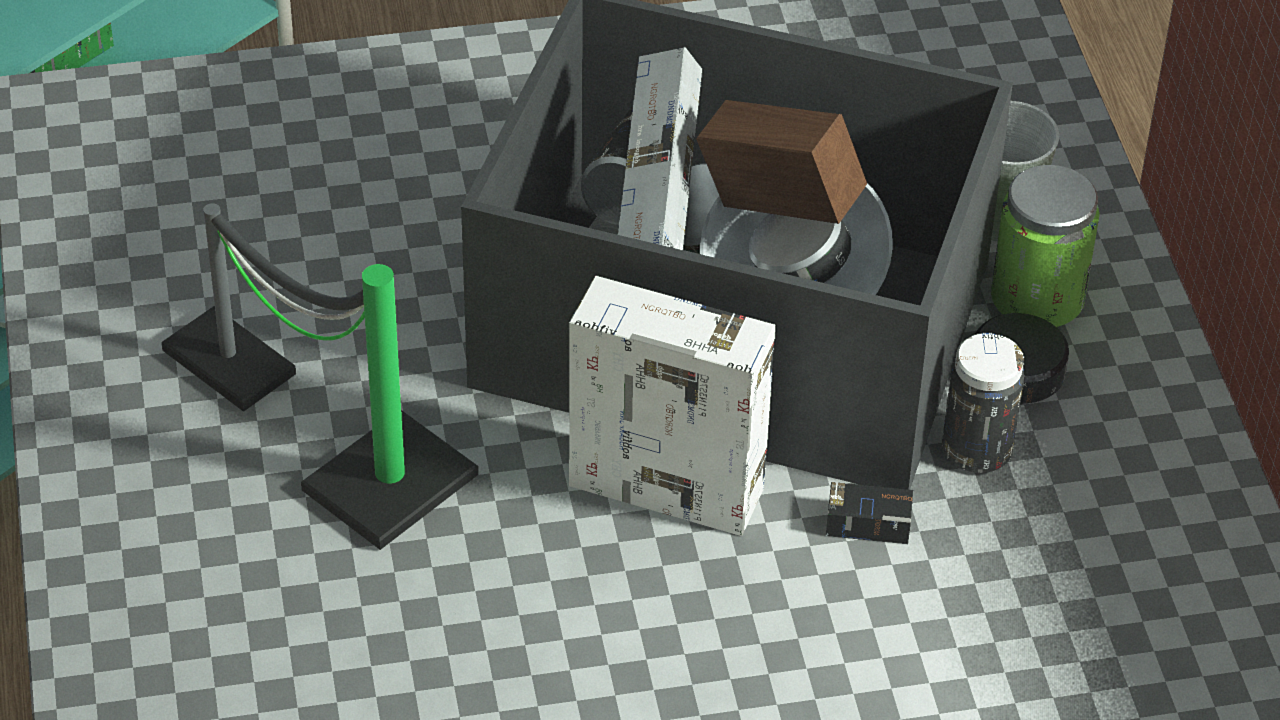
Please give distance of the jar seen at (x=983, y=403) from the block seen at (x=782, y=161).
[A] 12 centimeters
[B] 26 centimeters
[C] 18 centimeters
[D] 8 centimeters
B
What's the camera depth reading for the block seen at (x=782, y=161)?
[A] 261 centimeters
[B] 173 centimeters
A
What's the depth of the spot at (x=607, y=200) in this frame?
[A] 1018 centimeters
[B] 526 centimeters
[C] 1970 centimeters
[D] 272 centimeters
D
